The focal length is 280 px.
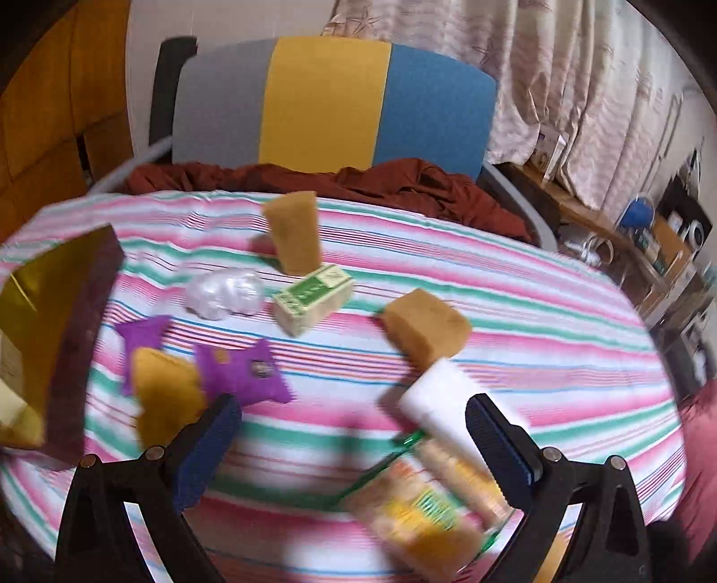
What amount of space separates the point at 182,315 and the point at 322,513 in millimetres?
211

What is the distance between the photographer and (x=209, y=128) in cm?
68.0

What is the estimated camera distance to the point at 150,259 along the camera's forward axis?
0.272 meters

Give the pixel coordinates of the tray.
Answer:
(85, 341)

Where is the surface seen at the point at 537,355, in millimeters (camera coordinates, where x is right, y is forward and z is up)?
(203, 252, -44)

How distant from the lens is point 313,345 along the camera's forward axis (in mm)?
229

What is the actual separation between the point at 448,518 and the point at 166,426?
19.3 cm

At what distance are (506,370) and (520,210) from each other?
1.743 feet

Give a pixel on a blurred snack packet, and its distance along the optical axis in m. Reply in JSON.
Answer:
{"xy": [426, 497], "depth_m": 0.146}

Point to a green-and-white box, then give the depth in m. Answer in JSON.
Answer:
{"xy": [314, 298], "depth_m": 0.227}

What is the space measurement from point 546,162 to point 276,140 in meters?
0.996

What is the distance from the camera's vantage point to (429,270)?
31.3 centimetres

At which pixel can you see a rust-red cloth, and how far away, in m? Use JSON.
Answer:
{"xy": [359, 180], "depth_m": 0.478}

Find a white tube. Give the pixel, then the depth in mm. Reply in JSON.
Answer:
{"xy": [444, 404], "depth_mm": 172}

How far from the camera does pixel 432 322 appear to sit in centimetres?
22.5

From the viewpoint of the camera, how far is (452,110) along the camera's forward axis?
0.623 m

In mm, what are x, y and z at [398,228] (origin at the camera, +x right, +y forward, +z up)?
(63, 360, 118)

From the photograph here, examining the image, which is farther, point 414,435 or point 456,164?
point 456,164

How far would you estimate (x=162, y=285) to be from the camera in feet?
0.822

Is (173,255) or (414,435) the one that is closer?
(414,435)

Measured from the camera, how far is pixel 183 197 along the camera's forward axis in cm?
37.3
